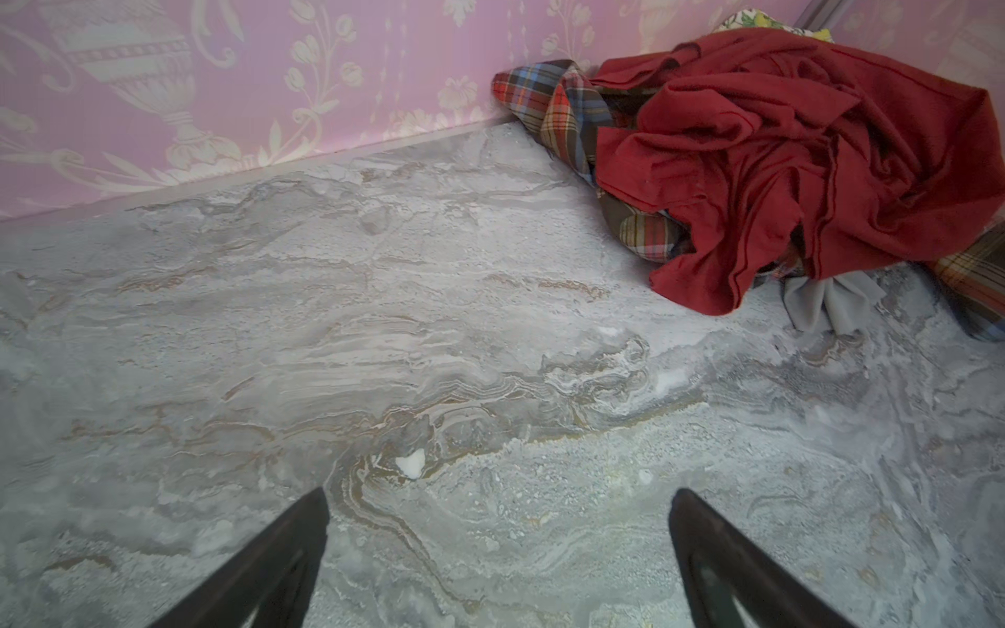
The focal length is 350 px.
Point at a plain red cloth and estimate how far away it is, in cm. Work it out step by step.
Position in the image: (790, 132)
Opposite edges: (765, 29), (827, 276)
Span in the image = √((827 - 765)² + (276 - 29)²) = 255 px
Real span ≈ 22.2 cm
Depth = focal length · real span / span in the image = 350 · 22.2 / 255 = 30.5 cm
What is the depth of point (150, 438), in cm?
25.1
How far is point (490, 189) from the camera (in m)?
0.395
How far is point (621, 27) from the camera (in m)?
0.448
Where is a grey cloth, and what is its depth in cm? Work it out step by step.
Position in the image: (828, 304)
Opposite edges: (786, 309), (879, 299)
Span in the image = √((879 - 786)² + (309 - 299)²) = 94 px
Real span ≈ 9.0 cm
Depth = focal length · real span / span in the image = 350 · 9.0 / 94 = 33.5 cm
